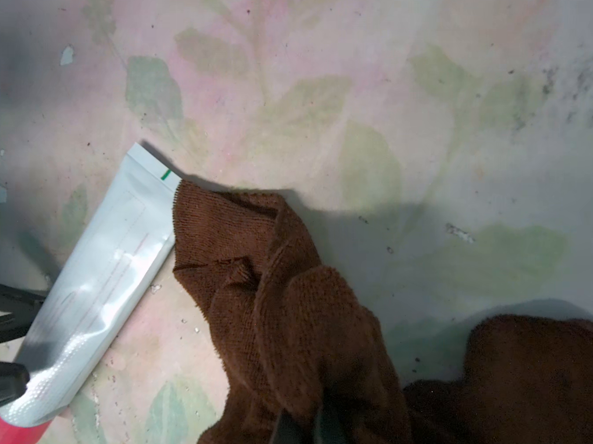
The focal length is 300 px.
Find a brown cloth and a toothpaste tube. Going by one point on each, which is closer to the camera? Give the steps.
Brown cloth: at (578, 401), depth ≈ 10.1 cm
Toothpaste tube: at (121, 250), depth ≈ 15.7 cm
Compare the depths: 10.1 < 15.7
Answer: brown cloth
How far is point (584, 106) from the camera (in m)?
0.11
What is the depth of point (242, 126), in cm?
14.7
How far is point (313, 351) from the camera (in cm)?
8.1
